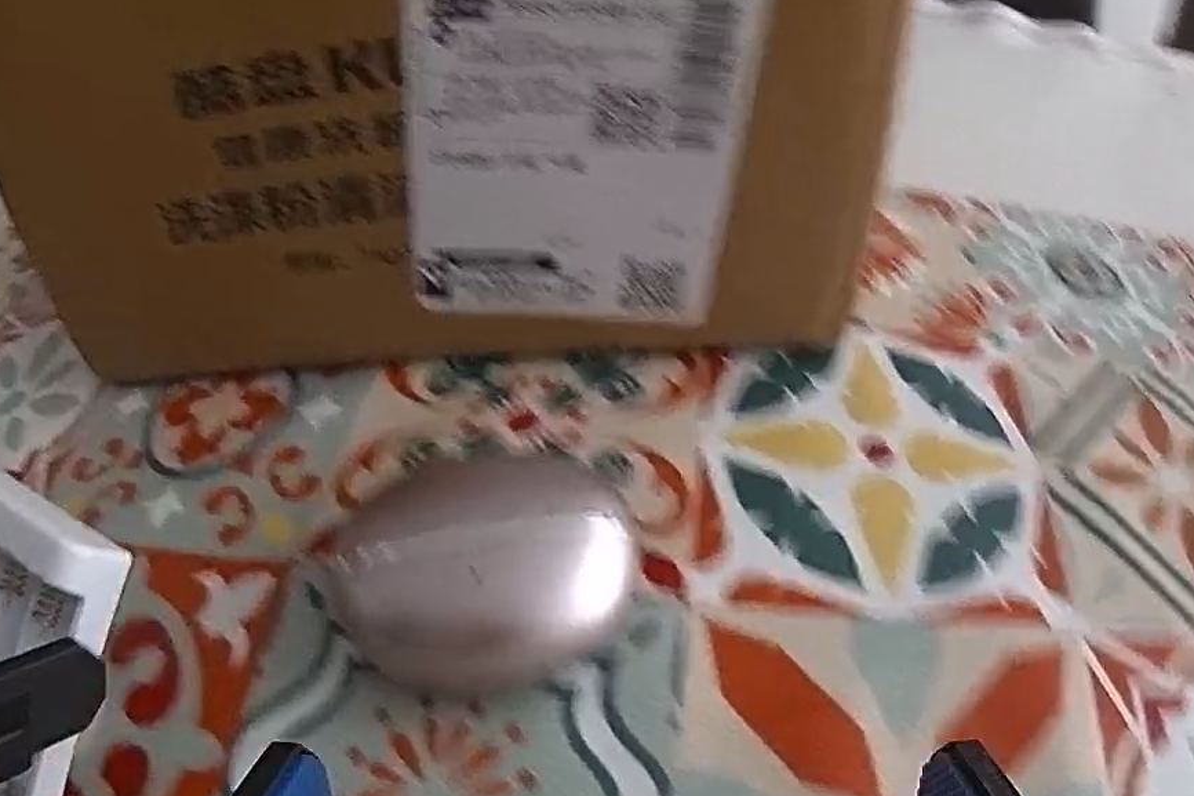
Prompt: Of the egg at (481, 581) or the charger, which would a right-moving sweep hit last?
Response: The egg

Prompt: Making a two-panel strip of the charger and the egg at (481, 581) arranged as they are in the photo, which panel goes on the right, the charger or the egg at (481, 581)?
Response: The egg

